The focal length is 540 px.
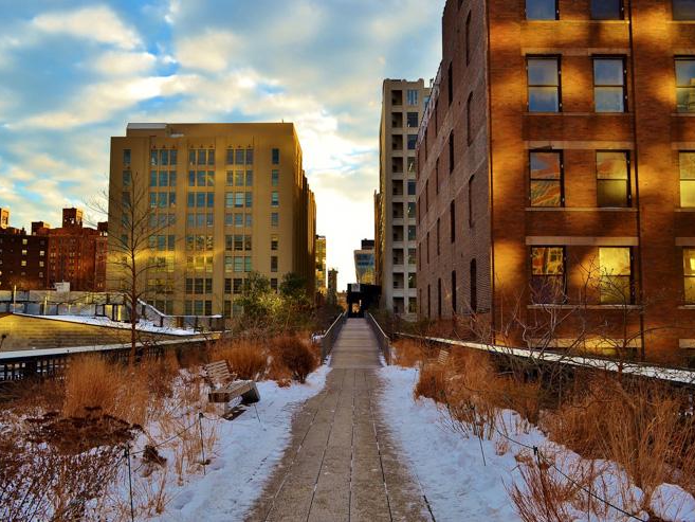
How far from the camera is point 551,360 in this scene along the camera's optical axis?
365 inches

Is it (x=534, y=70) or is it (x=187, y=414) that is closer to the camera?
(x=187, y=414)

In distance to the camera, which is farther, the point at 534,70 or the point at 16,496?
the point at 534,70

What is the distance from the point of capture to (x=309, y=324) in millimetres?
33058

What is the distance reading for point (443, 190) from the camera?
105ft

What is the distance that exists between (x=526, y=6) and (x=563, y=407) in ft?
62.1

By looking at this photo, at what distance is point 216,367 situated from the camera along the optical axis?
11499mm

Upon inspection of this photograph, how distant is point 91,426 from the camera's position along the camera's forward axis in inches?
228

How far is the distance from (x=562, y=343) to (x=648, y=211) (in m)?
6.14

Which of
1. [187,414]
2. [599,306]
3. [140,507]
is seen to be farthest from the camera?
[599,306]

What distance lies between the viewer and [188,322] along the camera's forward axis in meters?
57.8

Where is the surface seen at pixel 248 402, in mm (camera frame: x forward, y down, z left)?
(12040, 3126, 2191)

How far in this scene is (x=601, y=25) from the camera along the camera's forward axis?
2127 centimetres

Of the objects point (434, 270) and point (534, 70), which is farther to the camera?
point (434, 270)

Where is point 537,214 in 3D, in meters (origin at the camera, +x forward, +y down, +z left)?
(20.63, -1.77, -7.24)

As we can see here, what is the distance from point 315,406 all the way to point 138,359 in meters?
5.19

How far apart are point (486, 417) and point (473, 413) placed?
482mm

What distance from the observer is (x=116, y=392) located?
8626 millimetres

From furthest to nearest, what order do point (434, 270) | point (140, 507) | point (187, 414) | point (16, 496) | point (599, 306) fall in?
point (434, 270)
point (599, 306)
point (187, 414)
point (140, 507)
point (16, 496)

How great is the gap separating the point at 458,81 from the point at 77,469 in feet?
84.4

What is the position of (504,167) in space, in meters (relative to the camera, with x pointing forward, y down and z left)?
(20.69, -3.55, -5.97)

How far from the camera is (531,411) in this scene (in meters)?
8.50

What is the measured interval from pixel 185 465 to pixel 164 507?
5.00ft
